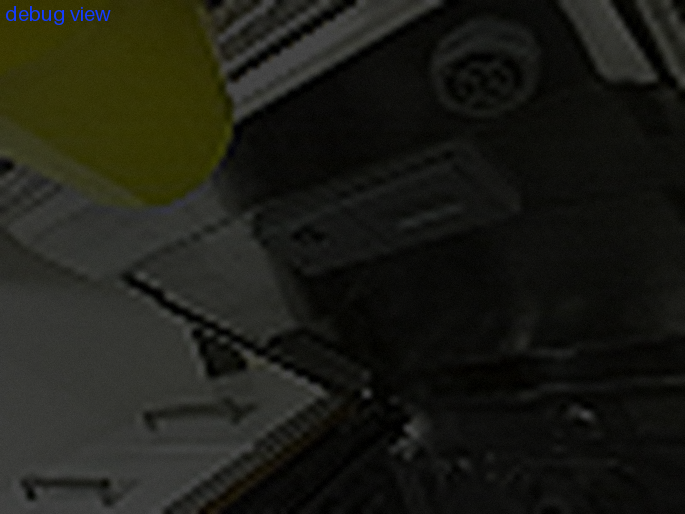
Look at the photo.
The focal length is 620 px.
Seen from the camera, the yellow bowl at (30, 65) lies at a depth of 105 millimeters.
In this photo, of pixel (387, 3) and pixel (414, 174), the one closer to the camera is pixel (387, 3).
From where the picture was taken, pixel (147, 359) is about 1259 millimeters away.
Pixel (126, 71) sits 120 millimeters from the camera.
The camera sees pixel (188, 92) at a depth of 144 millimeters.
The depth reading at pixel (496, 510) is 972 millimeters.
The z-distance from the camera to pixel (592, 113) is 373 millimeters.
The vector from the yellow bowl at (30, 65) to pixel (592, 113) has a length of 339 millimeters.
